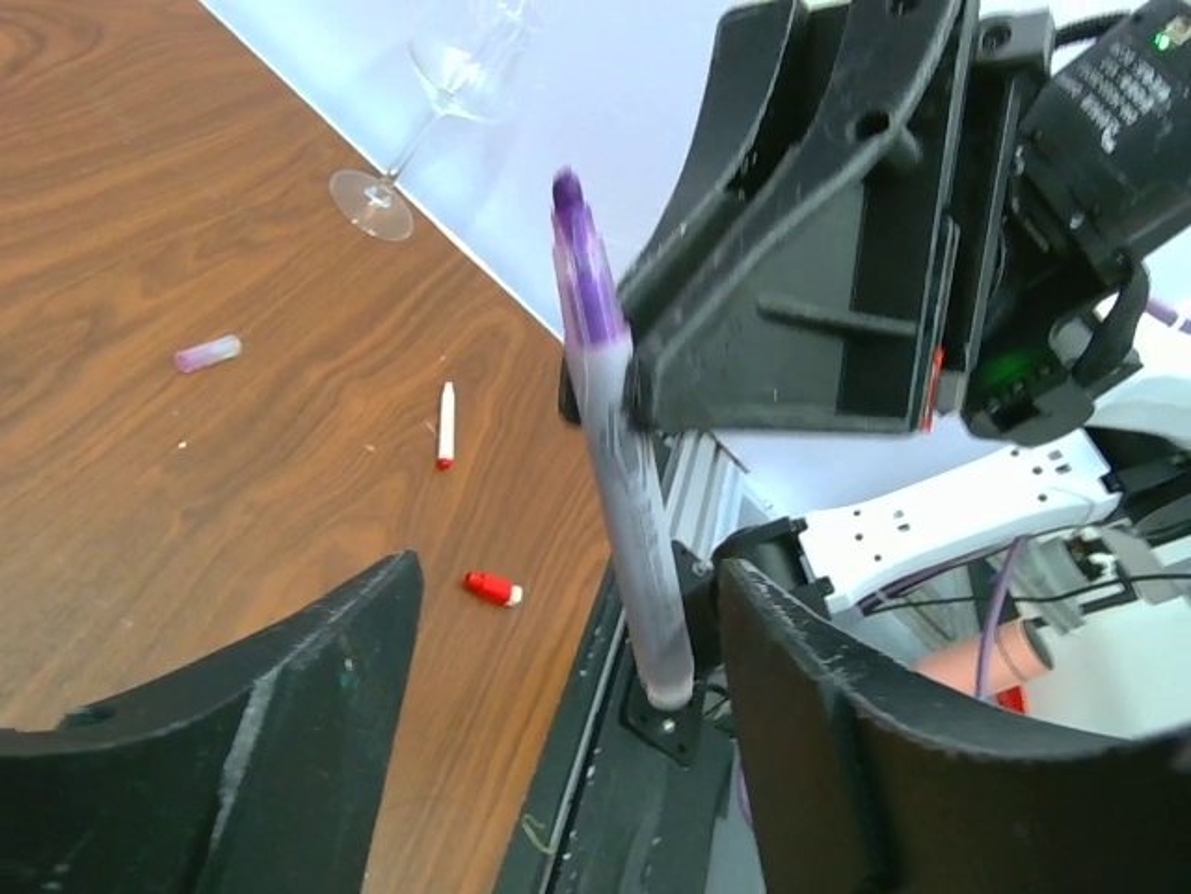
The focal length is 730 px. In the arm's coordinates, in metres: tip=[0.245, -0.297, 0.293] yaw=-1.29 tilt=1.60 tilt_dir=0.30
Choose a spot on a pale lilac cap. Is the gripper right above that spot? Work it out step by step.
Pale lilac cap: pixel (207, 352)
Where the gripper would land: (567, 572)
Offset right in the image ≈ -0.087 m
Offset up in the image ≈ 0.269 m
Image right, in the arm's axes = (cos(yaw), sin(yaw)) = (cos(-1.29), sin(-1.29)) = (0.277, -0.961)
Image up, in the arm's axes = (-sin(yaw), cos(yaw)) = (0.961, 0.277)
Move = offset right · image right + offset up · image up = -0.087 · (0.277, -0.961) + 0.269 · (0.961, 0.277) = (0.234, 0.158) m
Target = tip + move = (0.245, -0.297) + (0.234, 0.158) = (0.479, -0.139) m
Length of the move = √(0.234² + 0.158²) = 0.282 m
Lined up (within 0.02 m)? 0.282 ≥ 0.02, so no
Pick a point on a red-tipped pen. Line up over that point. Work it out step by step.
Red-tipped pen: pixel (445, 423)
Where the gripper would land: (567, 572)
Offset right in the image ≈ 0.077 m (measured in the arm's xy plane; from this camera angle, the point appears left of the landing spot)
Offset up in the image ≈ 0.317 m
Image right, in the arm's axes = (cos(yaw), sin(yaw)) = (cos(-1.29), sin(-1.29)) = (0.277, -0.961)
Image up, in the arm's axes = (-sin(yaw), cos(yaw)) = (0.961, 0.277)
Move = offset right · image right + offset up · image up = 0.077 · (0.277, -0.961) + 0.317 · (0.961, 0.277) = (0.326, 0.014) m
Target = tip + move = (0.245, -0.297) + (0.326, 0.014) = (0.571, -0.283) m
Length of the move = √(0.326² + 0.014²) = 0.326 m
Lined up before the move (within 0.02 m)? 0.326 ≥ 0.02, so no
